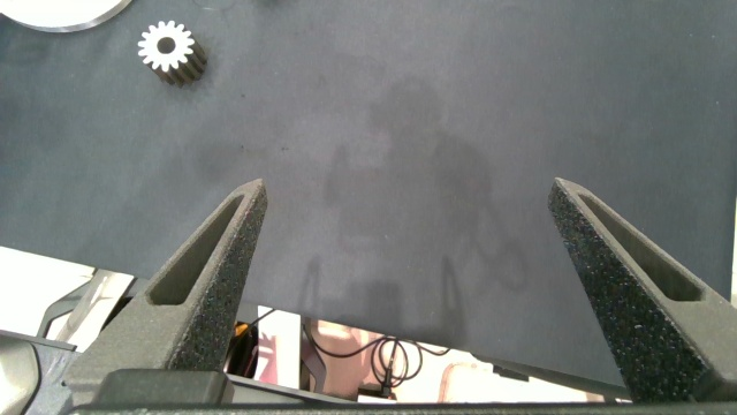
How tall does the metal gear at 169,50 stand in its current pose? 0.026 m.
